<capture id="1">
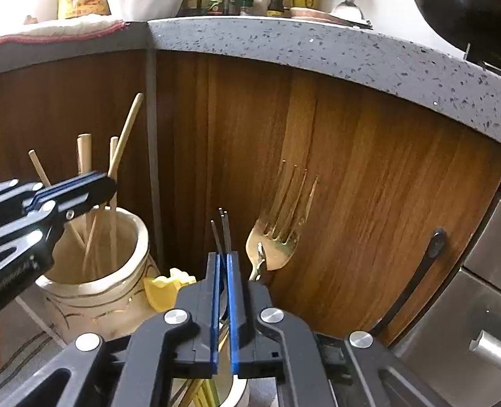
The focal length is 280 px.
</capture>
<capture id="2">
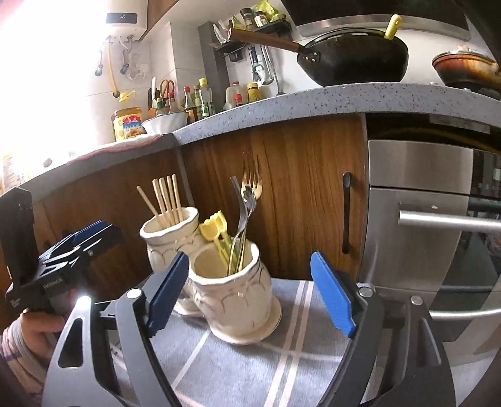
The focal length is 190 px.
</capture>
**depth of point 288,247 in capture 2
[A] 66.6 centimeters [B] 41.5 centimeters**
B

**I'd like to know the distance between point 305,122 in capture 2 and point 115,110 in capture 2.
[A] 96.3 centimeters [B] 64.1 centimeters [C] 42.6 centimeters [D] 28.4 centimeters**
A

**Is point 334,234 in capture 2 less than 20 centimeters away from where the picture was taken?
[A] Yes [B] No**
B

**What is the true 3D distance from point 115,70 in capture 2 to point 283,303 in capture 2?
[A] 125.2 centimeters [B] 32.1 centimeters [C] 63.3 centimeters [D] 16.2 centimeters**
A

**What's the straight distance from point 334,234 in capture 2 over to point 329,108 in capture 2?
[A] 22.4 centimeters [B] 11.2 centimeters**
A

